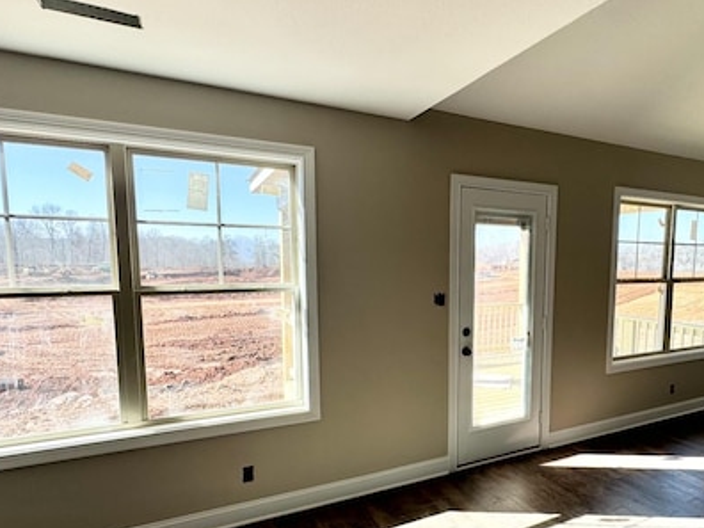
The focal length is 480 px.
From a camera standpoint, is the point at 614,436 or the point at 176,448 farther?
the point at 614,436

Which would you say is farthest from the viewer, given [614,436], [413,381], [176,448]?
[614,436]

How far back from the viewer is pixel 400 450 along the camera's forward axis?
10.5 feet

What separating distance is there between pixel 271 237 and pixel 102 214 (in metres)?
0.84

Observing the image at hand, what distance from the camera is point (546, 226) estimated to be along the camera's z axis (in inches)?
141

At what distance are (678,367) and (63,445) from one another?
16.2 feet

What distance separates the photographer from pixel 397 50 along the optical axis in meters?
2.18

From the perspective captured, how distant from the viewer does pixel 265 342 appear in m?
3.01

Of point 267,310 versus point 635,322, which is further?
point 635,322

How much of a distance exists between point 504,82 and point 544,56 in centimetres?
29

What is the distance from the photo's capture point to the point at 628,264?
13.2ft

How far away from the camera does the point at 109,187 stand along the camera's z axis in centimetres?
271

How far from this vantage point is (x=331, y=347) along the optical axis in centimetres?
301

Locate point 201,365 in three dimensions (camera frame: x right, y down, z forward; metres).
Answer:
(-0.83, 0.60, 2.87)

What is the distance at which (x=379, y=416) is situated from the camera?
10.3 ft

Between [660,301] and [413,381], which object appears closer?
[413,381]

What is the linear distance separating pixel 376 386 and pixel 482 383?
896mm

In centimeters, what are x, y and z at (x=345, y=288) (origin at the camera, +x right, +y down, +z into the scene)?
(-1, 17, 304)

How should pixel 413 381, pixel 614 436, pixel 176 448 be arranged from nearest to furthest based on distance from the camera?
pixel 176 448 → pixel 413 381 → pixel 614 436

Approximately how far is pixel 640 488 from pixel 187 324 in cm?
311

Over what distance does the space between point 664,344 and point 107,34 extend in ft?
15.8

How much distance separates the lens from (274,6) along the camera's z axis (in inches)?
74.9

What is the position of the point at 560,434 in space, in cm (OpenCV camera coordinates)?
(178, 145, 369)
